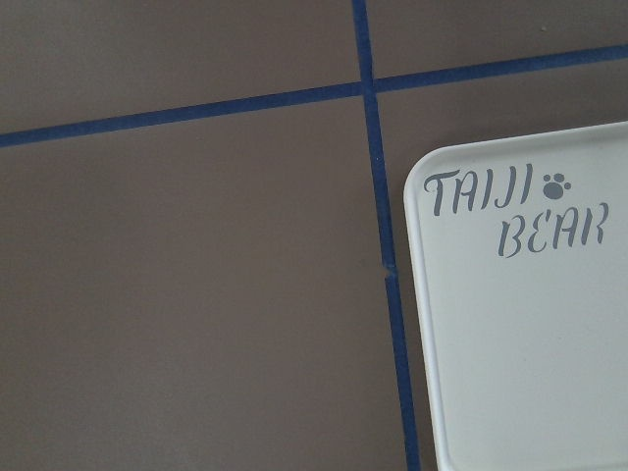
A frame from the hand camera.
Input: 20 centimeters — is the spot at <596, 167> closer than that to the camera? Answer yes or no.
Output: no
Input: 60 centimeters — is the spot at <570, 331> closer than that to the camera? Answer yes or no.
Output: yes
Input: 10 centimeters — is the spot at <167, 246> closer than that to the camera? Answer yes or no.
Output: no
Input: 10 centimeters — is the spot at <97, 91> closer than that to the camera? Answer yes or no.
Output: no
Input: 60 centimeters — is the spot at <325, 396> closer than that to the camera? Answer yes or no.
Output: yes
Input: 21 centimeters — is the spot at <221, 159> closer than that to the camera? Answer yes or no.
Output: no
